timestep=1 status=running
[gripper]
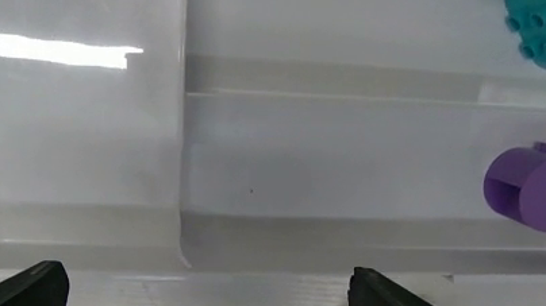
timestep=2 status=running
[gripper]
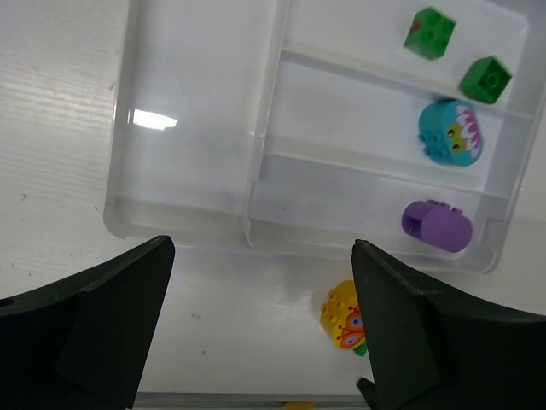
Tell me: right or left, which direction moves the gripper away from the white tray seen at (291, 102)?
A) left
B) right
A)
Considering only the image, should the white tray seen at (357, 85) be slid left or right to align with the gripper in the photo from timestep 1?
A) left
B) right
A)
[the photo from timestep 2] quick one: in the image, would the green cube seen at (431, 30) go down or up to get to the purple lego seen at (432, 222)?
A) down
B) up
A)
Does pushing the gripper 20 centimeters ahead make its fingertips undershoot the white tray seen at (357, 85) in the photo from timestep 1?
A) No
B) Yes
A)
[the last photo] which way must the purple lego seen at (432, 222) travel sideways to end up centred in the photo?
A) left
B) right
A)
